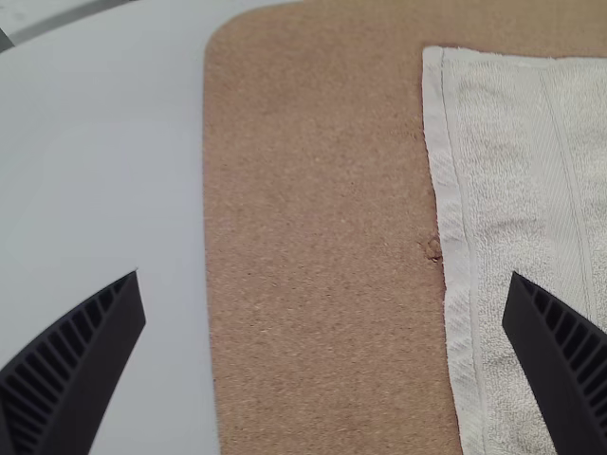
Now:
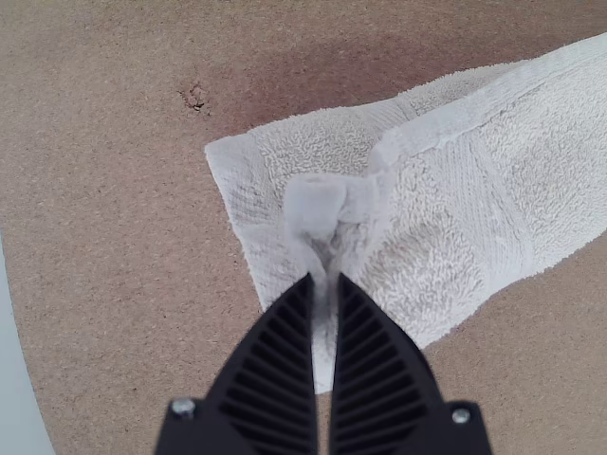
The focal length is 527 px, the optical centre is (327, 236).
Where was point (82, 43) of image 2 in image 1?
[313, 174]
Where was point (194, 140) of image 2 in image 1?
[432, 291]
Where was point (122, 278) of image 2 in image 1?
[351, 411]
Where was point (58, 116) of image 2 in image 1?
[288, 245]
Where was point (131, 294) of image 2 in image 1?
[357, 426]
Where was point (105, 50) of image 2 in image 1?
[339, 187]
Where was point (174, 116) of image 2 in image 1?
[413, 266]
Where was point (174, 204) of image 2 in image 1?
[409, 348]
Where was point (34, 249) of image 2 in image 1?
[254, 373]
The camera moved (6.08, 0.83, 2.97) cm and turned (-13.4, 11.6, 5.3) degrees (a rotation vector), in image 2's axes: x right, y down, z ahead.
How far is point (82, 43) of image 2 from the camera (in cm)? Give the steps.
In image 1: (313, 174)
Lens distortion: too large to triangulate
Depth by eye: about 23.1 cm
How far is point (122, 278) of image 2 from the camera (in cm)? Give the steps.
In image 1: (351, 411)
Lens distortion: too large to triangulate
Depth by eye: about 22.7 cm
